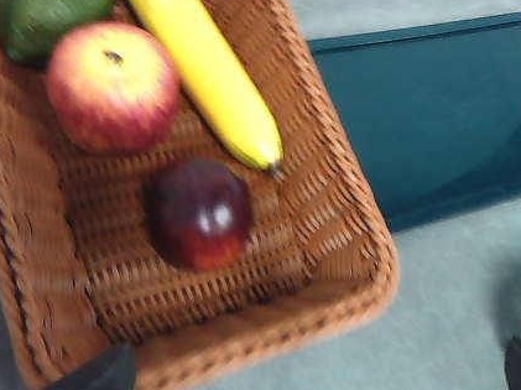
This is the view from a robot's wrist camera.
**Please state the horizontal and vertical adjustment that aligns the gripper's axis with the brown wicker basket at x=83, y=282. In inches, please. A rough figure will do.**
5 in to the left and 3 in down

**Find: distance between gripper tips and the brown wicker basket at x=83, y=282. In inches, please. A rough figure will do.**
roughly 9 in

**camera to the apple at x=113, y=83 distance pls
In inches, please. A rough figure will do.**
roughly 12 in

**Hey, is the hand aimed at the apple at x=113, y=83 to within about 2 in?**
no

